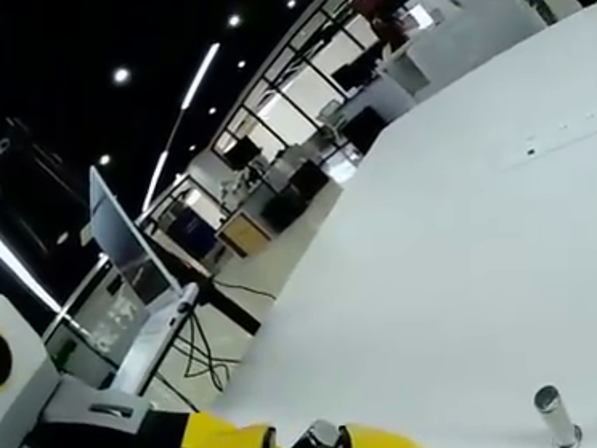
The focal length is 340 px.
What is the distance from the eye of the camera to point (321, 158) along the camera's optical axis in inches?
216.38

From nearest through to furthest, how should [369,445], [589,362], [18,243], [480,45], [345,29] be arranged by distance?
[369,445] → [589,362] → [480,45] → [18,243] → [345,29]

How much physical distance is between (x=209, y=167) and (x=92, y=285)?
294.3 cm

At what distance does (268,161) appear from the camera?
5.663 metres

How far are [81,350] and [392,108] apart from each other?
20.061 ft

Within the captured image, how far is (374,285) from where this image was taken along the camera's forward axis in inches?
15.57

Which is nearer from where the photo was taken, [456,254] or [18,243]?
[456,254]

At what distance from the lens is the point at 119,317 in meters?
5.193

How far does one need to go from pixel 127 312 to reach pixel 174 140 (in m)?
3.068

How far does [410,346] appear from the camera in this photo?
0.268 meters

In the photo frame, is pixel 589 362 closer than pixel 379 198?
Yes

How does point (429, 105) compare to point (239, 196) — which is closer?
point (429, 105)

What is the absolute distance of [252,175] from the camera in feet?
17.663

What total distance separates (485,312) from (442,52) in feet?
3.227

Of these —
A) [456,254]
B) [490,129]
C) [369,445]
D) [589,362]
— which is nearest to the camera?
[369,445]

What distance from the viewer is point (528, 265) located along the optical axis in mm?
223

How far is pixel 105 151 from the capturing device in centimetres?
424.2

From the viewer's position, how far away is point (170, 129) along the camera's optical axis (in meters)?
5.233

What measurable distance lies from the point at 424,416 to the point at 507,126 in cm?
41.9

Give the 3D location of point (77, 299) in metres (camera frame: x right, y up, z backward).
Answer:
(-3.886, -1.166, -4.962)

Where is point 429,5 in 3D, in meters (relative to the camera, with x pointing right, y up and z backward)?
(1.134, 2.021, -2.446)

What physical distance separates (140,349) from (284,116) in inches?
220.91

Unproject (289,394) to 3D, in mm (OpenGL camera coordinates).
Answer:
(-10, -192, -351)
